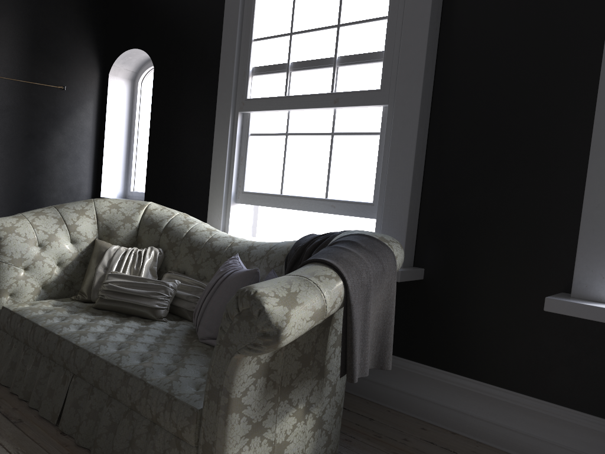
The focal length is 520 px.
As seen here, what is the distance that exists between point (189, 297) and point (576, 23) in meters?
2.63

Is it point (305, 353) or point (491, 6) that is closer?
point (305, 353)

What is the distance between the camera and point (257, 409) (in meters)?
1.99

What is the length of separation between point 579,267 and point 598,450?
91cm

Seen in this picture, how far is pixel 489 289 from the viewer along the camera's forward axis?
2.96 meters

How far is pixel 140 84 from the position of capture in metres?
5.78

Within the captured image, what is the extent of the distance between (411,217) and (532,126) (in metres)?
0.83

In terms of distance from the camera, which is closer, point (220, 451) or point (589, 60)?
point (220, 451)

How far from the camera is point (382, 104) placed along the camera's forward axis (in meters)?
3.29

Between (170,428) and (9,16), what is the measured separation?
4.51m

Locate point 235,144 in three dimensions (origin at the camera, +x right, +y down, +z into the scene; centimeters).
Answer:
(-53, -74, 416)

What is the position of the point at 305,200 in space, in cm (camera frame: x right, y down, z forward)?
(2, -26, 376)

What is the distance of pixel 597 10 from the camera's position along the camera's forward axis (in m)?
2.63

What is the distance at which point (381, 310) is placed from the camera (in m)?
2.22

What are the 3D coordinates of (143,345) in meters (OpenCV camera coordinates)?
(-0.81, 0.55, 2.66)

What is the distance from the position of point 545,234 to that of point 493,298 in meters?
0.45

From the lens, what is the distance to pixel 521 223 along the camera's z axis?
2856 mm

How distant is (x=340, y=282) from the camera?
77.0 inches

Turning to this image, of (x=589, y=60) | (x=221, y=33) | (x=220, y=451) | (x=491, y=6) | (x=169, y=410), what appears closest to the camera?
(x=220, y=451)

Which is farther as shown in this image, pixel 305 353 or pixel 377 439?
pixel 377 439

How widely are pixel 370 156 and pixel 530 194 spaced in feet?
3.42

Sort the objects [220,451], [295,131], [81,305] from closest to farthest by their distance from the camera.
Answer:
[220,451] → [81,305] → [295,131]

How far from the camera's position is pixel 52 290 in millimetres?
3559
